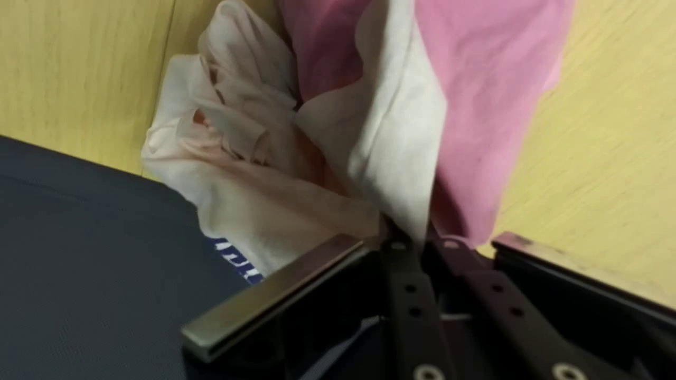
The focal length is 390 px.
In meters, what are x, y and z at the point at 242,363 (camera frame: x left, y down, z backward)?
(0.021, 0.037, -0.084)

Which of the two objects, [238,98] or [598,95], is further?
[598,95]

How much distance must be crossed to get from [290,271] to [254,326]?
24 mm

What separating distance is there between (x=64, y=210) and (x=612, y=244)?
1.746 ft

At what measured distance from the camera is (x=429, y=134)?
138 mm

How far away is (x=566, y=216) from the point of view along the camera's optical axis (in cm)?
37.7

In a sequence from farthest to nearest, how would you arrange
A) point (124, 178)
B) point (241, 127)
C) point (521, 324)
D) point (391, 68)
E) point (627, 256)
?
point (627, 256), point (124, 178), point (241, 127), point (391, 68), point (521, 324)

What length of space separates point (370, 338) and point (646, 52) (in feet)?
0.96

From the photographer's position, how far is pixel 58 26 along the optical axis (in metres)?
0.25

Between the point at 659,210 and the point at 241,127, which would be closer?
the point at 241,127

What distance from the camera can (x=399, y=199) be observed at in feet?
0.45

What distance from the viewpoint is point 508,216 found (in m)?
0.38

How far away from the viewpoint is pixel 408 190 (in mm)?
138

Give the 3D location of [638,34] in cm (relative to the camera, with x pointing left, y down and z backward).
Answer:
(-19.7, -10.2, -25.4)

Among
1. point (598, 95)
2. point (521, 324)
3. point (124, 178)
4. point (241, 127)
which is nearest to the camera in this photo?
point (521, 324)

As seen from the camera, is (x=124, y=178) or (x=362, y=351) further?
(x=124, y=178)

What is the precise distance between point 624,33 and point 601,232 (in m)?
0.22

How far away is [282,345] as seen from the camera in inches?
3.42

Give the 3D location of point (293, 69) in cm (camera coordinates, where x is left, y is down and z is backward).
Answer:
(2.7, -7.4, -23.7)

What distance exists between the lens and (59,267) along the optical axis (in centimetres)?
33.8

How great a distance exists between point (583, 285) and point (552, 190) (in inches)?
11.14

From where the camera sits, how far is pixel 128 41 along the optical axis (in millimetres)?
256

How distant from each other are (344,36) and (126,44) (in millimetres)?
153
